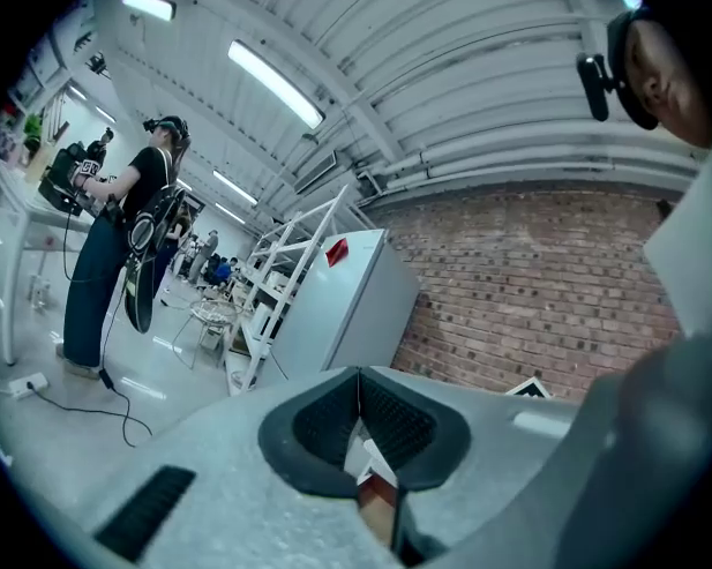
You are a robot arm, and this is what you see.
The spot at pixel (267,132) — depth?
a. 348.6 inches
b. 74.3 inches
c. 34.3 inches
d. 161.0 inches
-> b
Say the depth of the spot at pixel (507,227).
a. 64.2 inches
b. 37.3 inches
-> b
Tell me the distance between the camera and the spot at pixel (287,371).
a. 31.1 inches
b. 10.6 inches
c. 53.4 inches
d. 18.2 inches
-> a
What is the distance between the spot at pixel (507,227) and the spot at pixel (352,286), measured point to point?
a. 26.1 inches
b. 15.0 inches
c. 45.5 inches
-> c
